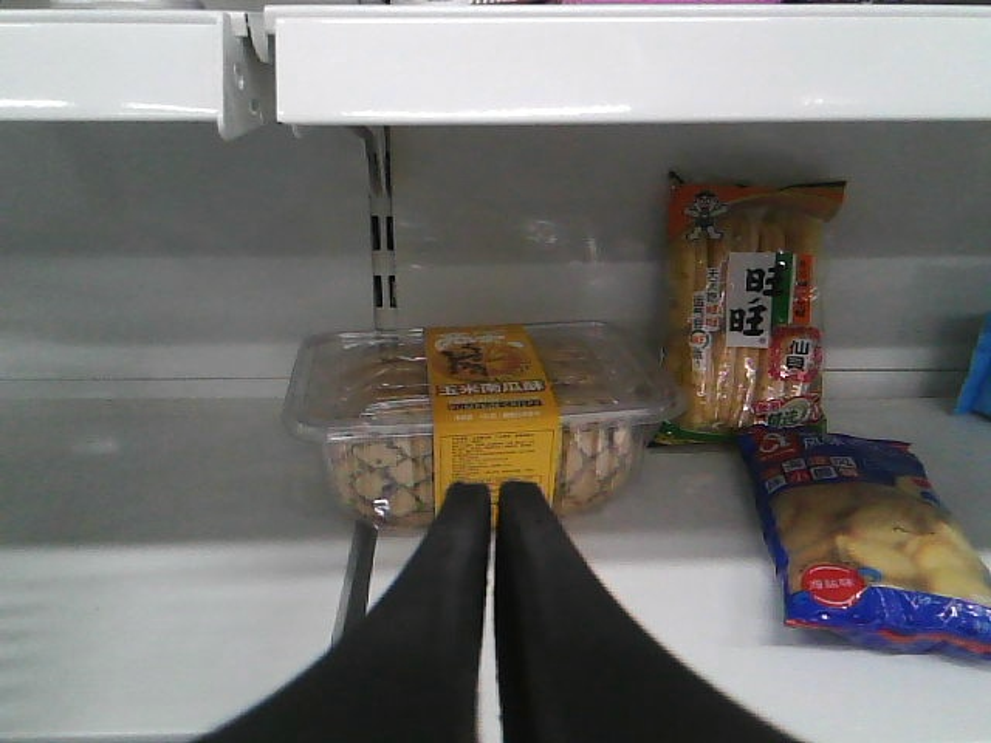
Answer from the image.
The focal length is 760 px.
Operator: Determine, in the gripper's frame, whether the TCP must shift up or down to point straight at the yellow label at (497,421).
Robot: Down.
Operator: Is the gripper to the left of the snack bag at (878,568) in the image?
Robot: Yes.
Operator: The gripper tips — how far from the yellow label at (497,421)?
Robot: 31.1 centimetres.
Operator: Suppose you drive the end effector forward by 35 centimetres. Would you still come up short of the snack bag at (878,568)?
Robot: No.
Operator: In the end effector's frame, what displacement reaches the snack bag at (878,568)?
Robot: Right by 19.7 centimetres, then down by 17.4 centimetres, then forward by 22.1 centimetres.
